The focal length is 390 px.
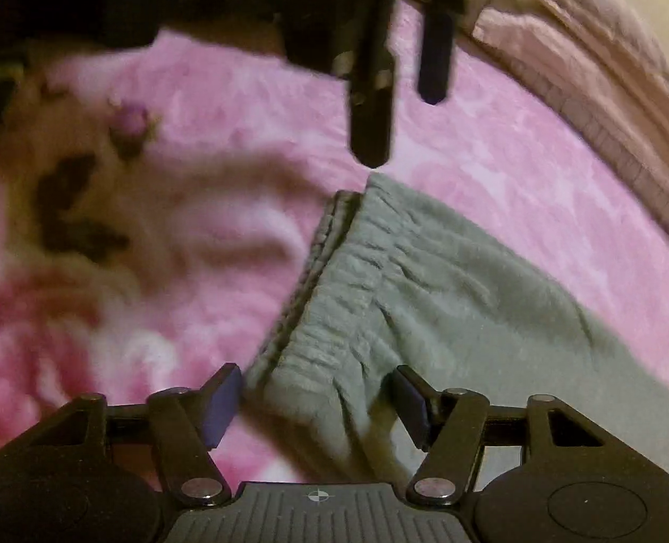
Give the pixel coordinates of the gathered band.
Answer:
(345, 283)

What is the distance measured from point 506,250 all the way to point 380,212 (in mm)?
87

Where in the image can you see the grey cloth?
[479, 325]

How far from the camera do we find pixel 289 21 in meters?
0.106

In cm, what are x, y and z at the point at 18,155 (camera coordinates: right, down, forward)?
(-19.7, -7.5, 18.2)

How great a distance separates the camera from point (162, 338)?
16.3 centimetres

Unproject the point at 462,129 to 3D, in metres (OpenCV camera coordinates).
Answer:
(0.120, -0.131, 0.338)

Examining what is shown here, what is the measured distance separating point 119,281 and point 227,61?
0.622 feet

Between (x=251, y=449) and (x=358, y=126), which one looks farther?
(x=358, y=126)

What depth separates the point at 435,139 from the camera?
30.4cm

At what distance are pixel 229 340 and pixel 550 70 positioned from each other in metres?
0.584

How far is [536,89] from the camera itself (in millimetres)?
513

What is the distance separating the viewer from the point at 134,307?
0.166 m

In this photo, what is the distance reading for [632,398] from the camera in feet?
0.756

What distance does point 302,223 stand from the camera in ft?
0.695

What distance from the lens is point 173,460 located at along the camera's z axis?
0.207 ft

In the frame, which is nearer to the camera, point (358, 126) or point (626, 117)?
point (358, 126)

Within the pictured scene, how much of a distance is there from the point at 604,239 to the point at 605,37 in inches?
13.10

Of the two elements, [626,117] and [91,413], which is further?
[626,117]
